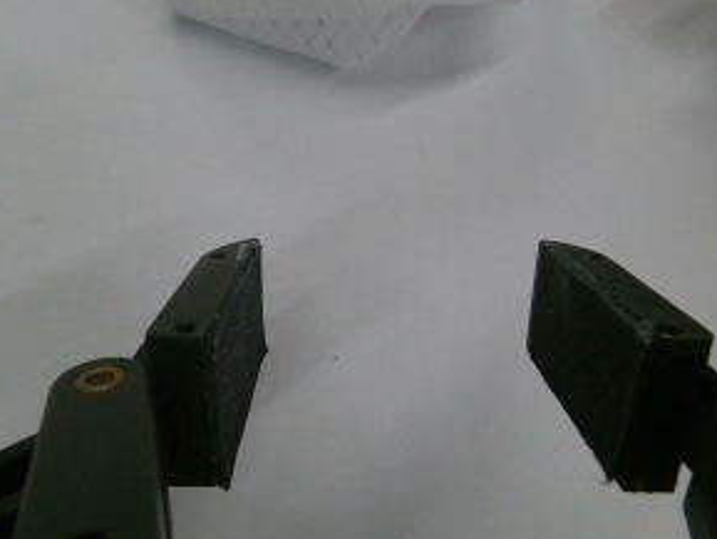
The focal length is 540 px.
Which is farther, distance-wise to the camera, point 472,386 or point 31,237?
point 472,386

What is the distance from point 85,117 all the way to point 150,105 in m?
0.02

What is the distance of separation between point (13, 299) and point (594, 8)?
25.2cm

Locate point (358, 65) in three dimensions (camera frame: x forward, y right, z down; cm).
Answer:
(18.0, 0.0, -6.8)

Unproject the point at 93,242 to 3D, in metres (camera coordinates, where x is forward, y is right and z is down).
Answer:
(0.130, -0.066, -0.007)

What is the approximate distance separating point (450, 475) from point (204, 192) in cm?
9.9

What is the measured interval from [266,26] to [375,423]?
0.12m

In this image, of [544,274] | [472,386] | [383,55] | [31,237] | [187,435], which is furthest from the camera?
[383,55]

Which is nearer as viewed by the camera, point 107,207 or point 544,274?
point 544,274

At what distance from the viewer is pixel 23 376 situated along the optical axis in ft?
0.38

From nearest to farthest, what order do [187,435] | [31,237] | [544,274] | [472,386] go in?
[187,435] → [544,274] → [31,237] → [472,386]

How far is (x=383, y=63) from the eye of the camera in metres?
0.18

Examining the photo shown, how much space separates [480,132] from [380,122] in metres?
0.04

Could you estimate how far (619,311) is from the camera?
0.08 meters

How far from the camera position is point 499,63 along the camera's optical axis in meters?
0.20

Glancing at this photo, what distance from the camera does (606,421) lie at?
8.0 cm

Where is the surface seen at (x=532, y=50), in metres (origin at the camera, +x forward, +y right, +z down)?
(0.215, 0.069, -0.087)

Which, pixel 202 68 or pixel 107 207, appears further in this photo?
pixel 202 68

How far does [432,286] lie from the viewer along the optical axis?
0.16 meters

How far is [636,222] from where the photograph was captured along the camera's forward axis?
198mm

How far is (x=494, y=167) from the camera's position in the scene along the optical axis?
18.5cm

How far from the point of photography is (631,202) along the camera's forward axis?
20.1cm
